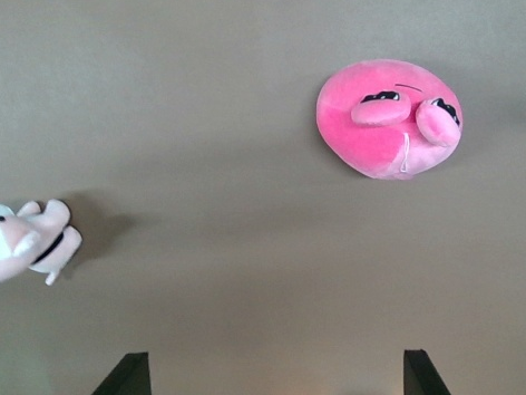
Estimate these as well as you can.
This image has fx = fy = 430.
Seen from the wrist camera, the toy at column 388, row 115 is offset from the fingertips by 10.1 cm to the right.
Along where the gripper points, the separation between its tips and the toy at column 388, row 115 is 30.8 cm.
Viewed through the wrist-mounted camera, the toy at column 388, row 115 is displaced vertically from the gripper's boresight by 11.5 cm up.
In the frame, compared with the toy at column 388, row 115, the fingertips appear lower.
